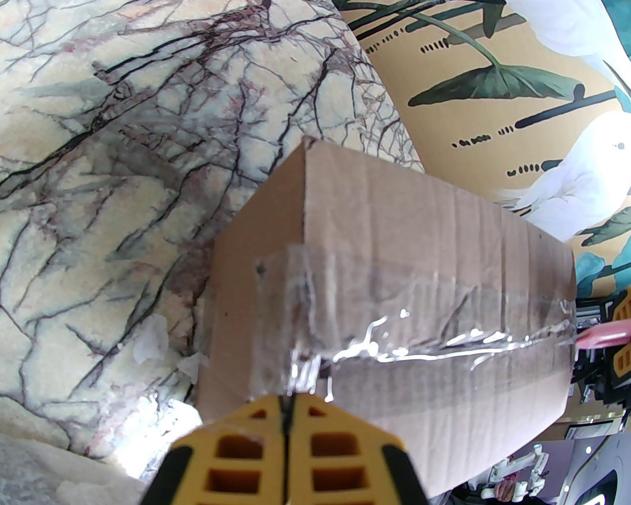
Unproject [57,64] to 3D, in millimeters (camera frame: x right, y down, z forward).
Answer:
(-176, -131, 144)

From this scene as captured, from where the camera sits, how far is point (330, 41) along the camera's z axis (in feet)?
1.31

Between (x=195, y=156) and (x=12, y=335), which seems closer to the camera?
(x=12, y=335)

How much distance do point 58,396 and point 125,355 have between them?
0.188 feet

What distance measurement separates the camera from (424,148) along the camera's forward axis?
0.61 metres

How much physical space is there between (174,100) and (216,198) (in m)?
0.09

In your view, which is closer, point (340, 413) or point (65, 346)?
point (340, 413)

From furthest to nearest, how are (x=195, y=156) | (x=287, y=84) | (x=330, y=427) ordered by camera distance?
(x=287, y=84)
(x=195, y=156)
(x=330, y=427)

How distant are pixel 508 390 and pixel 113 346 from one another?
24.5cm

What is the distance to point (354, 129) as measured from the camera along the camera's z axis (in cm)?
40.8

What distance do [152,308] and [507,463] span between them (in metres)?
1.22

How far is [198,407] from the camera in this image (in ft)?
0.67

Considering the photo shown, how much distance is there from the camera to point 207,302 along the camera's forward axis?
0.22 metres

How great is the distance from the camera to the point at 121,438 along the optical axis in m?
0.17

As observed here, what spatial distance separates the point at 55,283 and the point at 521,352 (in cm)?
28.8

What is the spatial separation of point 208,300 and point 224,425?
0.16 m

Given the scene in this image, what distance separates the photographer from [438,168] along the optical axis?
2.046ft

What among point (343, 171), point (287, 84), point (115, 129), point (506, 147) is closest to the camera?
point (343, 171)

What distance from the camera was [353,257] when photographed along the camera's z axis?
0.367 ft

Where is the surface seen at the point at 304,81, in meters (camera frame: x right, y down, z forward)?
(-0.009, -0.194, 0.342)

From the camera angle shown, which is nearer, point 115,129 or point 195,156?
point 115,129

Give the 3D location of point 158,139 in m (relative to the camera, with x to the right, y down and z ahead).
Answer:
(-0.112, -0.081, 0.210)

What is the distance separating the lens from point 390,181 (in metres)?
0.13
